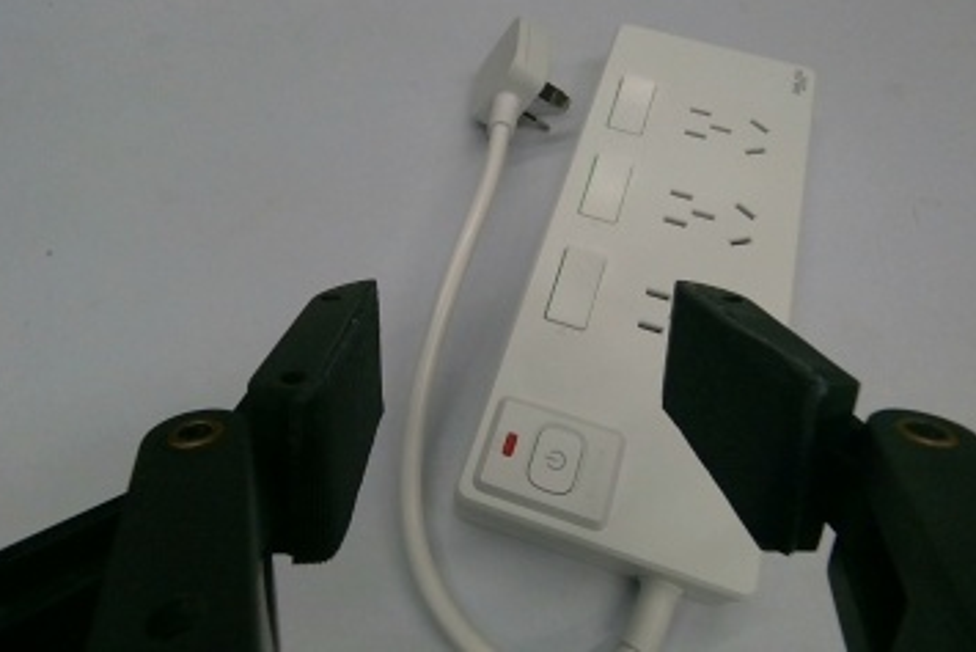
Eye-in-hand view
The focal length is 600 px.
[request] in the picture, is the power button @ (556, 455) down or up relative to the white power strip?
[reply] down
[request] With the wrist camera held in place, toward which side should the white power strip be moved to centre it horizontally in the image?
[reply] left
[request] Assess: is the power button too wide for a finger spread of 0.033 meters? Answer yes or no.
[reply] No
